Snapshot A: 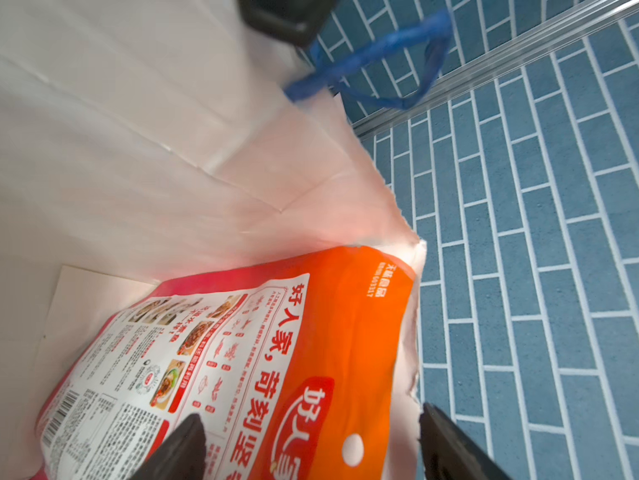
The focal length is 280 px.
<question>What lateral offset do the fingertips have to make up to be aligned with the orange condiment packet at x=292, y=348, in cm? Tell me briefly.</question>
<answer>0.6 cm to the left, more or less.</answer>
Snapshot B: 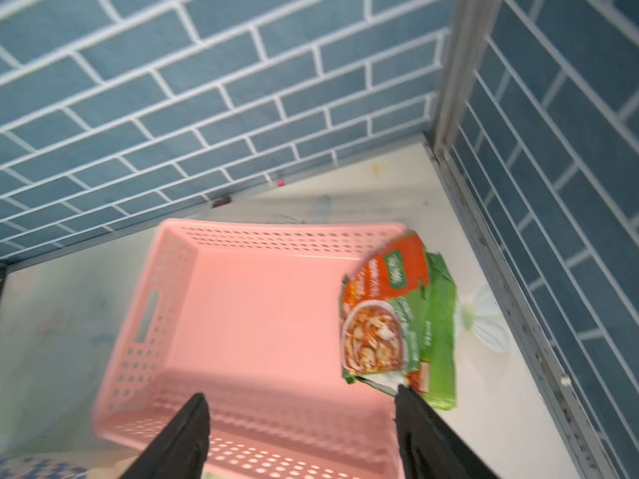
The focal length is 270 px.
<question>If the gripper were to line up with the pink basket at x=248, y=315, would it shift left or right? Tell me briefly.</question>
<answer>Left!</answer>
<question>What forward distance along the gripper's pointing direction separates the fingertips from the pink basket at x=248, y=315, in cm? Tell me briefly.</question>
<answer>24.9 cm in the pointing direction.</answer>
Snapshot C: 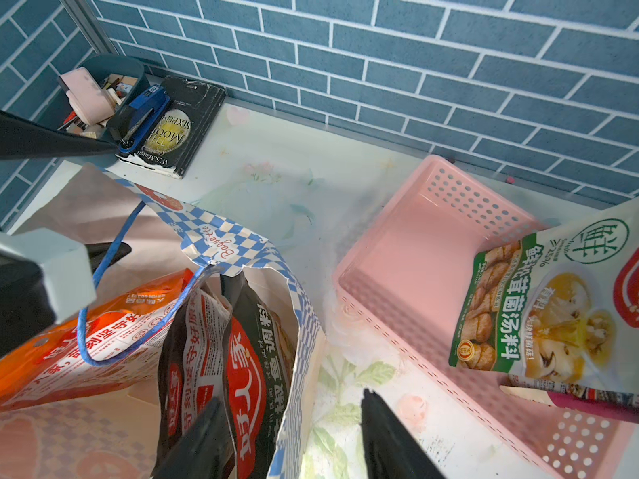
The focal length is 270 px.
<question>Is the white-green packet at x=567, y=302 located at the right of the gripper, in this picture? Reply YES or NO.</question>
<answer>YES</answer>
